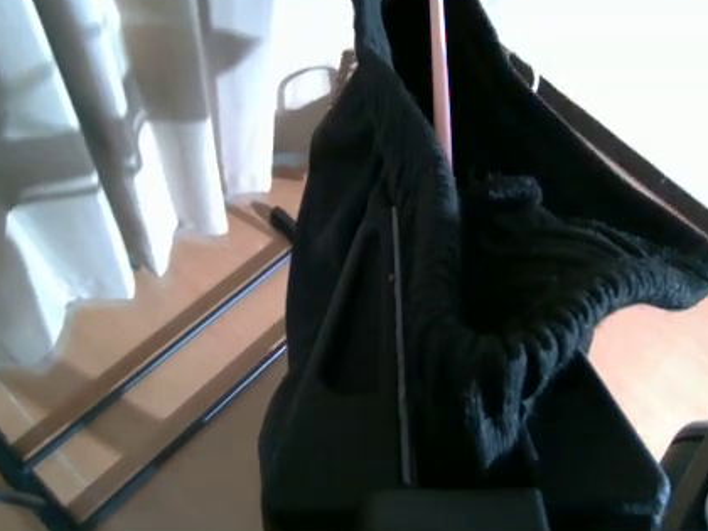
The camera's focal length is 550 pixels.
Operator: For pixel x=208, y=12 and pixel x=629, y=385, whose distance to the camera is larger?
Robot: Pixel x=629, y=385.
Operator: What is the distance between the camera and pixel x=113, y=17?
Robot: 0.793 m.
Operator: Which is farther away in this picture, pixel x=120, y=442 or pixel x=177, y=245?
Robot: Pixel x=177, y=245.
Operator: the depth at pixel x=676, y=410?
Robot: 1.395 m.
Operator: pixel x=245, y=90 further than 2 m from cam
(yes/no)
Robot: No.
